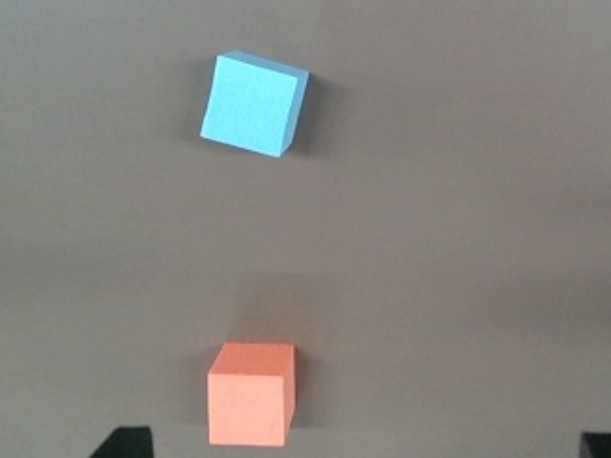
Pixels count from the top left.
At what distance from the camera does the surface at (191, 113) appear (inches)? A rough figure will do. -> About 24in from the camera.
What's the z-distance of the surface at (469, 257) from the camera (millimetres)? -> Roughly 605mm from the viewpoint.
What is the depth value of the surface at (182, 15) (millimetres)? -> It's about 575mm away.
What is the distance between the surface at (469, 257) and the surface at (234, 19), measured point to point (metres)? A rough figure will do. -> That's roughly 0.27m.
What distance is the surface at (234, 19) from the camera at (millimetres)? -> The surface at (234, 19) sits about 571mm away.
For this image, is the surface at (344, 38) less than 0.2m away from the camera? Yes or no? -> No.
